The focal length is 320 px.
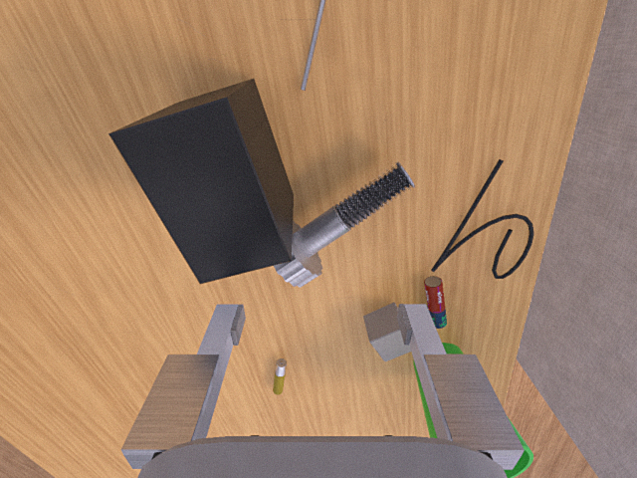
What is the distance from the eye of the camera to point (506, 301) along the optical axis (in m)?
0.287

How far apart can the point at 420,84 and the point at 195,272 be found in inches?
6.56

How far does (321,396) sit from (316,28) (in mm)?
337

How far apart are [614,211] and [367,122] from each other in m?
0.636

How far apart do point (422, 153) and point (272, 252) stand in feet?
0.419

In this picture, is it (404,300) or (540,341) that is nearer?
(404,300)

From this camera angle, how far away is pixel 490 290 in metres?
0.279

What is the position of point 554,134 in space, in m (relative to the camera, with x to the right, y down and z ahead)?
(0.157, -0.069, 0.210)

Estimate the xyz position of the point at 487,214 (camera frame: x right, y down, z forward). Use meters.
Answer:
(0.127, -0.018, 0.239)

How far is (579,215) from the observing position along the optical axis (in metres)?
0.661

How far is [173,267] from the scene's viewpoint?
0.819ft

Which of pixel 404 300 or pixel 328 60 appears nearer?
pixel 328 60

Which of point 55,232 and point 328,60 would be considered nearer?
point 328,60

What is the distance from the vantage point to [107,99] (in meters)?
0.186

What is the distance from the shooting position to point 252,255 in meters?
0.150

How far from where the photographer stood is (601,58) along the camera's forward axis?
55.6 centimetres

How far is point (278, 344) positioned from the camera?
301 millimetres
